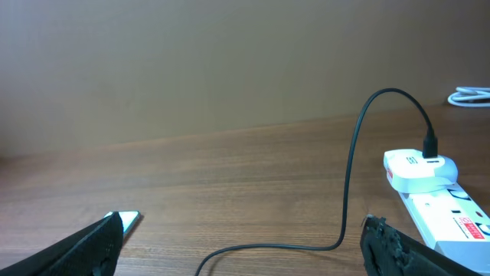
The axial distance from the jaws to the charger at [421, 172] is seven inches.
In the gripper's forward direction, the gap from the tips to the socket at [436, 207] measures six inches.
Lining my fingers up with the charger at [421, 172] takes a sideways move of eight inches right.
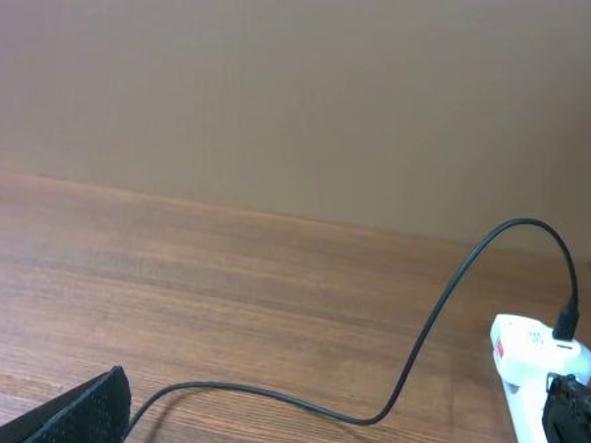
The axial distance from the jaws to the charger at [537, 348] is eight inches.
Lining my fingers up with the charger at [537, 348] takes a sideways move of six inches right.
